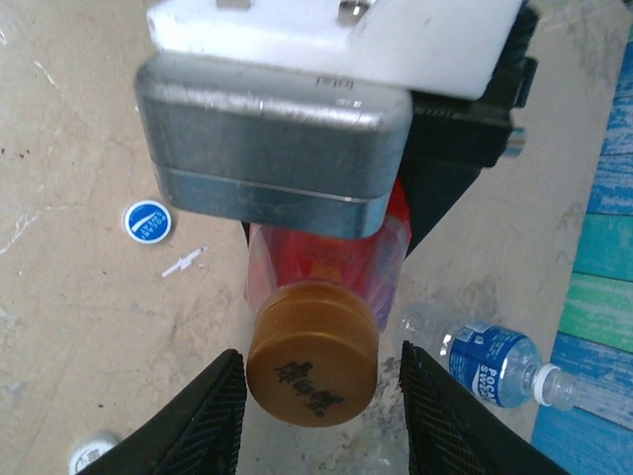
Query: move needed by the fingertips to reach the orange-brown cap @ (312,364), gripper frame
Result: 0.2 centimeters left, then 0.6 centimeters up, then 0.5 centimeters back.
